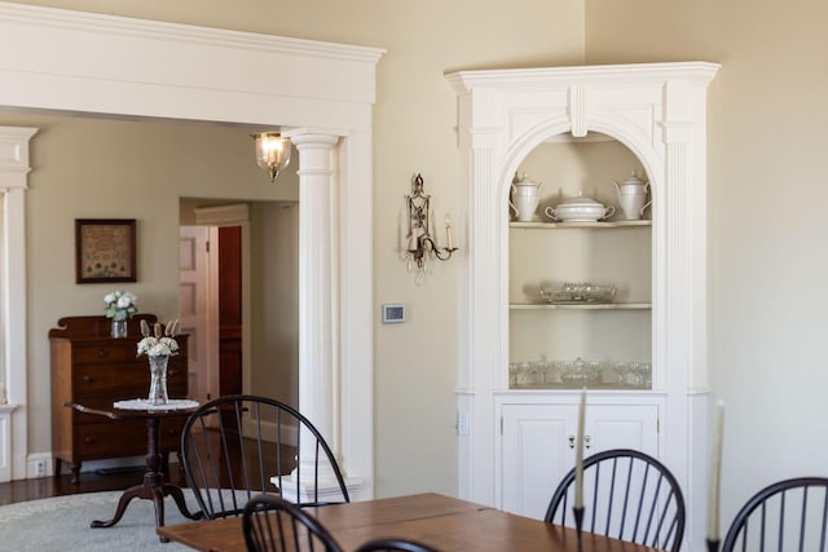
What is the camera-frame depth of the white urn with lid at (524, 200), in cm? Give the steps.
Edge pixels: (525, 175), (519, 221)
Physical size across the line of sight ≈ 21.9 cm
Size in the image = √((525 − 519)² + (221 − 175)²) = 46 px
Focal length ≈ 1090 px
Depth = focal length × physical size ÷ size in the image = 1090 × 21.9 ÷ 46 = 518.9 cm
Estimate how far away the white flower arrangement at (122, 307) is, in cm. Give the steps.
Edge pixels: (104, 305), (137, 305)
Physical size across the line of sight ≈ 22.8 cm
Size in the image = 137 − 104 = 33 px
Depth = focal length × physical size ÷ size in the image = 1090 × 22.8 ÷ 33 = 753.1 cm
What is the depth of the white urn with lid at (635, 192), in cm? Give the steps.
Edge pixels: (633, 171), (633, 220)
Physical size across the line of sight ≈ 23.1 cm
Size in the image = 220 − 171 = 49 px
Depth = focal length × physical size ÷ size in the image = 1090 × 23.1 ÷ 49 = 513.9 cm
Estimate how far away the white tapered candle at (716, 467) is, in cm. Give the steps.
Edge pixels: (717, 404), (713, 551)
Physical size across the line of sight ≈ 17.9 cm
Size in the image = √((717 − 713)² + (551 − 404)²) = 147 px
Depth = focal length × physical size ÷ size in the image = 1090 × 17.9 ÷ 147 = 132.7 cm
